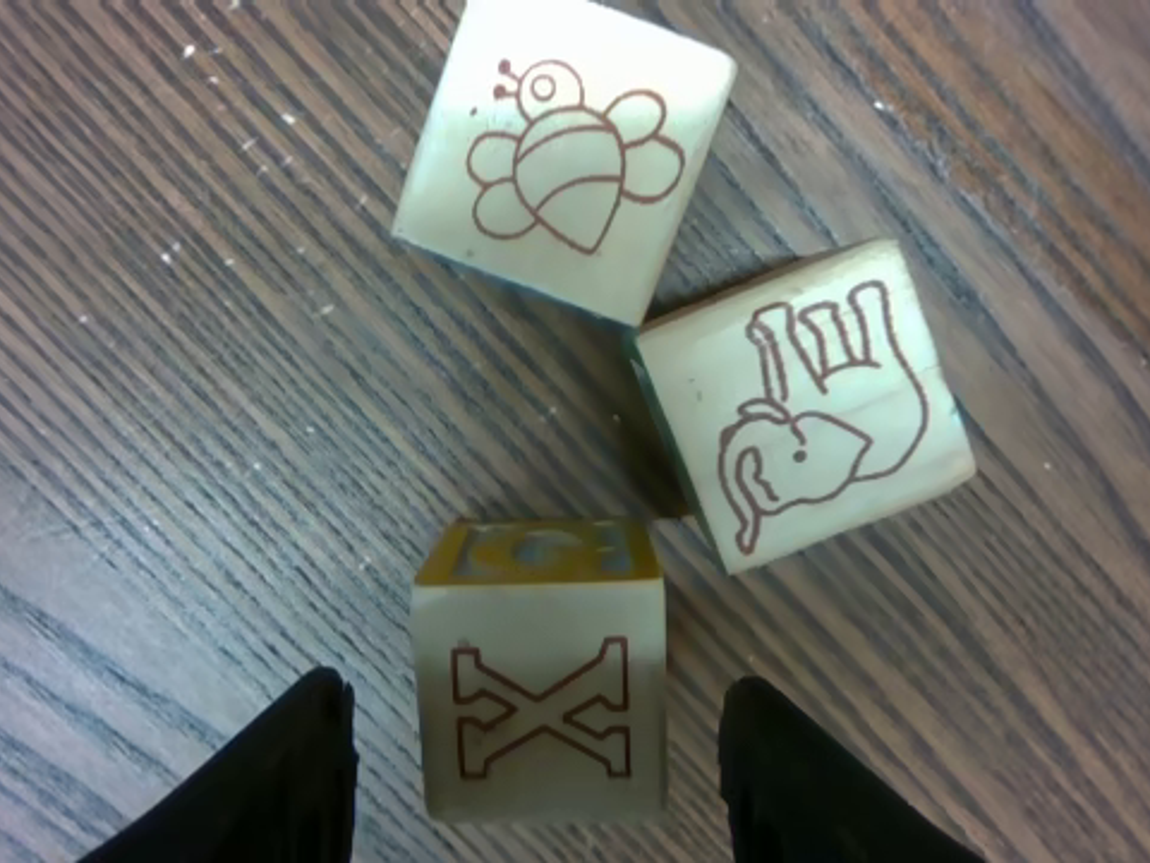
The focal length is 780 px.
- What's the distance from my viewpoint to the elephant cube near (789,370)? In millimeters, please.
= 85
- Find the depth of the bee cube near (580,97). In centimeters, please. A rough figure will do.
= 8
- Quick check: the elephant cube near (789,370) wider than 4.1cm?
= no
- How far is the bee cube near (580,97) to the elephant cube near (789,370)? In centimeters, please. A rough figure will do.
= 4
